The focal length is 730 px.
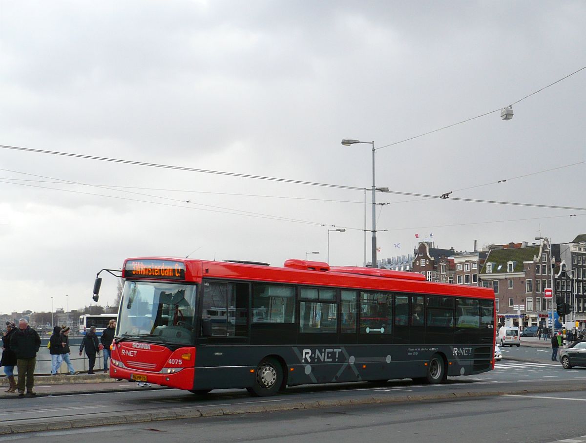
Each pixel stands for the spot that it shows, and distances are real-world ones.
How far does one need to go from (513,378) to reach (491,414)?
1394 centimetres

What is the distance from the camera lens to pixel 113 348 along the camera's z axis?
15.8 metres

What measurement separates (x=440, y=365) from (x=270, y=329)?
290 inches

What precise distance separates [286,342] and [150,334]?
11.3 feet

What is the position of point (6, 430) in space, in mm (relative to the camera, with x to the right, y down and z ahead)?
(-4024, 2925, 10242)

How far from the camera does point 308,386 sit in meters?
20.8

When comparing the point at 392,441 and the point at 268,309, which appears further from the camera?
the point at 268,309

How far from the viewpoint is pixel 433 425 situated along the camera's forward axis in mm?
12203

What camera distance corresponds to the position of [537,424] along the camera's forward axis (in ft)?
40.5

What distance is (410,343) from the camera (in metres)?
20.5

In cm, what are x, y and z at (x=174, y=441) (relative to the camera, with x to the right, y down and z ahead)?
(-160, 297, 984)

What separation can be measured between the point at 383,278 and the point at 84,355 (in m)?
21.1

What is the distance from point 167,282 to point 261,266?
250 cm

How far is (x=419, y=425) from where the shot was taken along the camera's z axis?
12172mm

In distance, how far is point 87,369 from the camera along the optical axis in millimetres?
27672

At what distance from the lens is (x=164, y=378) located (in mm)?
14758

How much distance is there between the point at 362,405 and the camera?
1516cm

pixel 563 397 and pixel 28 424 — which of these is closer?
pixel 28 424

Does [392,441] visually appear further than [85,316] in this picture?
No

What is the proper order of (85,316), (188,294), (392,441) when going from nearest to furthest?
(392,441) → (188,294) → (85,316)

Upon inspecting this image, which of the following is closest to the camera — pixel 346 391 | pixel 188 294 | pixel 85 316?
pixel 188 294

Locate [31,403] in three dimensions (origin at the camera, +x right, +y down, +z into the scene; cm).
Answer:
(-536, 372, 1495)

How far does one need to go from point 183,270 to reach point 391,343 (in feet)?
23.4
